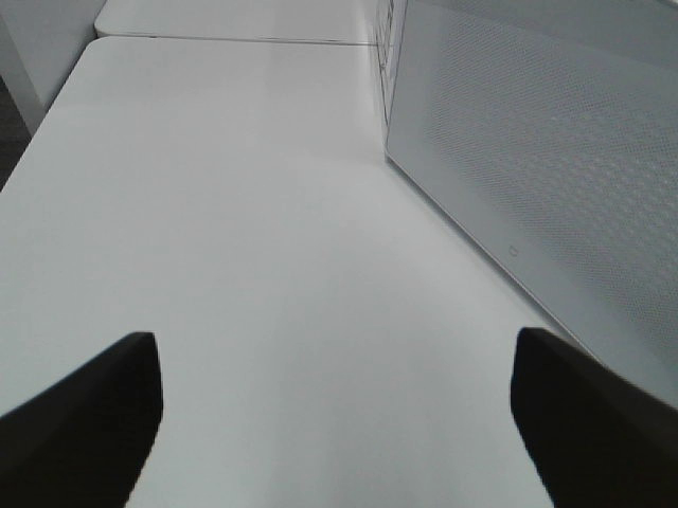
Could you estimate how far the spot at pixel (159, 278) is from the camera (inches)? The depth is 16.4 in.
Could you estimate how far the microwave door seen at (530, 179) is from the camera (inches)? The depth is 14.7 in.
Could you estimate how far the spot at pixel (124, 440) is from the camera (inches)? The depth is 4.0 in.
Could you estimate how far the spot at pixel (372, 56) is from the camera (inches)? The depth is 26.0 in.
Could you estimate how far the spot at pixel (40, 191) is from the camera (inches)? The depth is 18.9 in.
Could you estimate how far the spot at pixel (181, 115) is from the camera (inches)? The depth is 22.3 in.
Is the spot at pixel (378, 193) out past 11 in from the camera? yes
